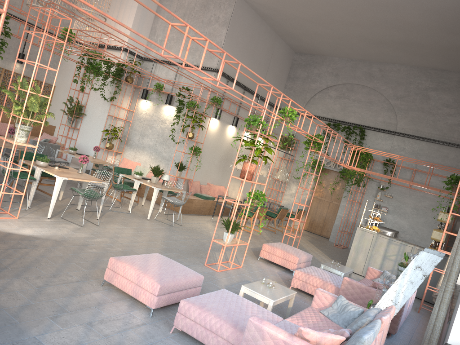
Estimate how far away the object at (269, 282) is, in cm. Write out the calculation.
Opposite edges: (261, 282), (275, 286)
True span ≈ 21.1 cm
Apparent span = √((275 − 261)² + (286 − 282)²) = 15 px
Focal length ≈ 400 px
Distance from the camera = focal length × true span / apparent span = 400 × 21.1 / 15 = 562.7 cm
